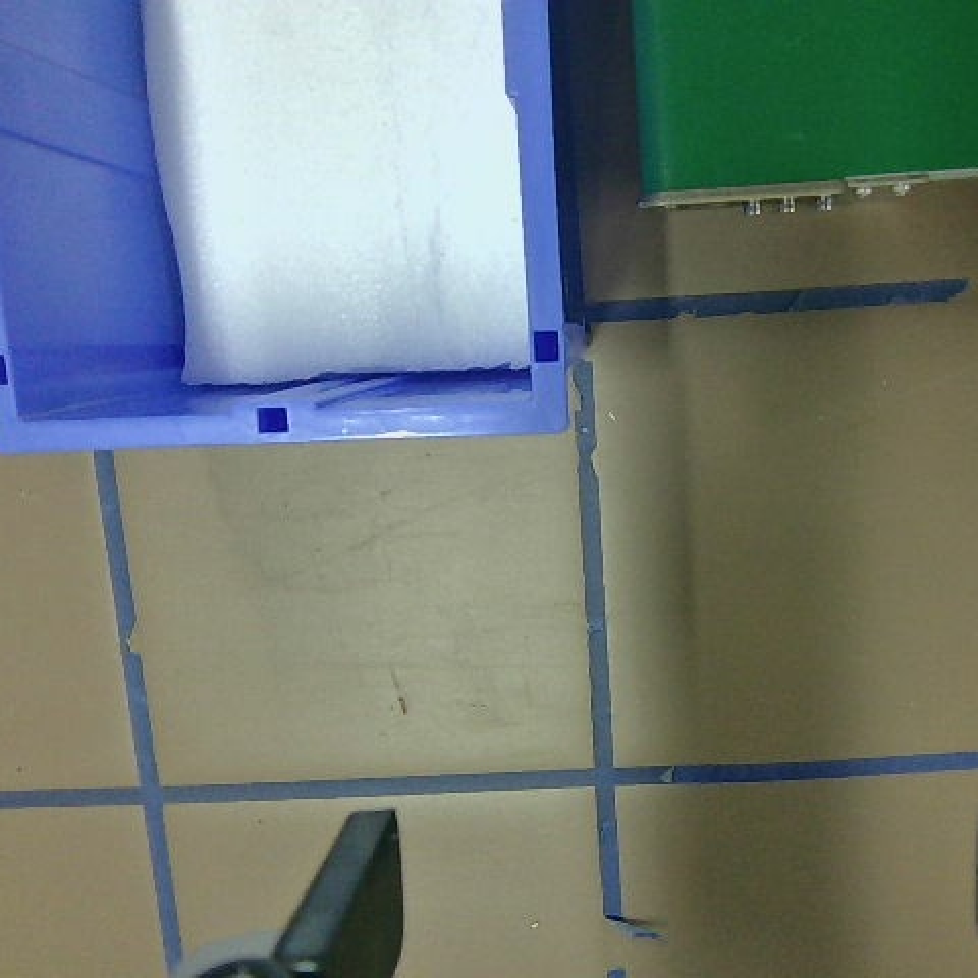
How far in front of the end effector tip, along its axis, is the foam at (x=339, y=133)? 271 mm.
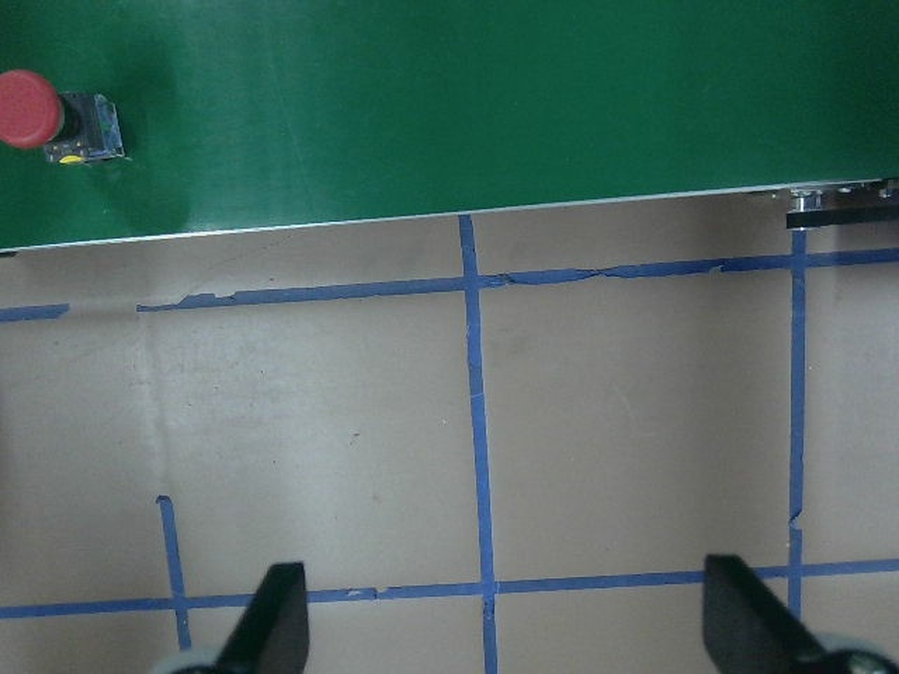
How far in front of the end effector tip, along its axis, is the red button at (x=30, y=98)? 197 mm.
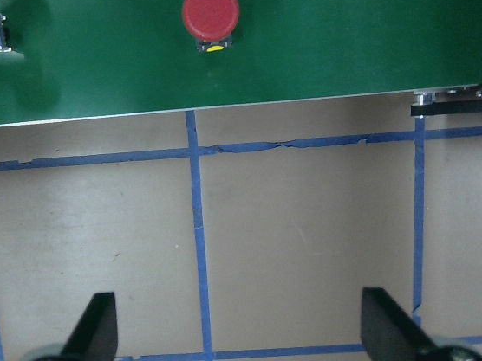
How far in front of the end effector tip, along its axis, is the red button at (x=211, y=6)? 153 mm.
